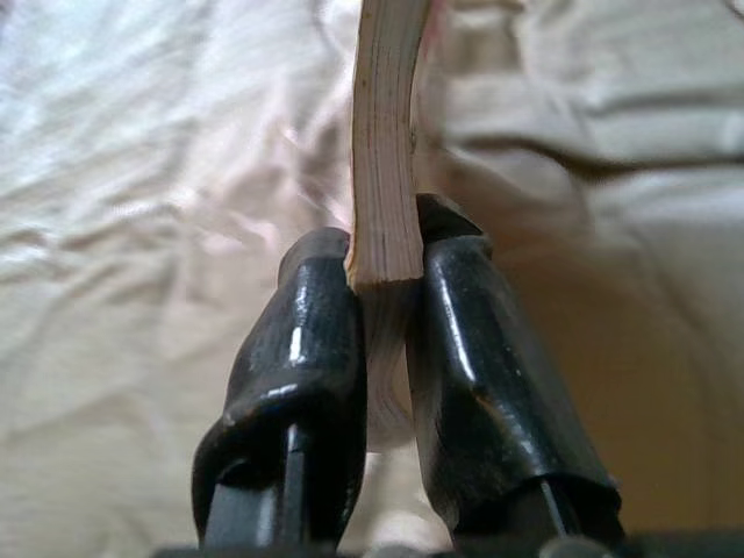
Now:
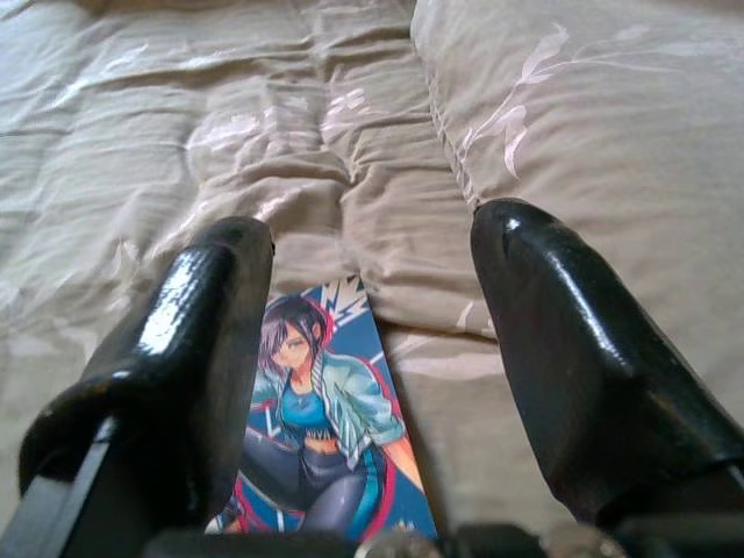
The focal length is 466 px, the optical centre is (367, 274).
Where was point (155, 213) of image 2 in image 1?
[304, 91]
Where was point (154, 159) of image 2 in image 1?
[291, 36]
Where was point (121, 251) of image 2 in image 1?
[280, 137]
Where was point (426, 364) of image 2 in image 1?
[676, 207]
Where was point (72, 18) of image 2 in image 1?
out of view
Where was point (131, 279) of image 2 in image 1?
[296, 160]
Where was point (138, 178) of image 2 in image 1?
[281, 59]
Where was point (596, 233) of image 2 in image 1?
out of view
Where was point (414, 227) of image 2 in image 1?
[627, 35]
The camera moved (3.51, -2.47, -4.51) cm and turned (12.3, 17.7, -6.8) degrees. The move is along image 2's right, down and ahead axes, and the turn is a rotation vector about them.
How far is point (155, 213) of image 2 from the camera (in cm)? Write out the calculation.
In image 1: (304, 91)
Lens distortion: small
With the camera's turn undone = (304, 91) rotated by (-12.3, -17.7, 6.8) degrees = (173, 174)
Shift in y = 174 - 213 = -39 px
Pixels from centre = 174 - 274 = -100 px
Depth = (focal length * move down - pixels from centre * move ahead) / shift = (466 * (-2.47) - (-100) * (-4.51)) / (-39) = (-1151.02 - 451) / (-39) = -1602.02 / (-39) = 41.1 cm
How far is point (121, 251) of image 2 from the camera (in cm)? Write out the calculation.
In image 1: (280, 137)
Lens distortion: small
With the camera's turn undone = (280, 137) rotated by (-12.3, -17.7, 6.8) degrees = (137, 214)
Shift in y = 214 - 251 = -37 px
Pixels from centre = 214 - 274 = -60 px
Depth = (focal length * move down - pixels from centre * move ahead) / shift = (466 * (-2.47) - (-60) * (-4.51)) / (-37) = (-1151.02 - 270.6) / (-37) = -1421.62 / (-37) = 38.4 cm
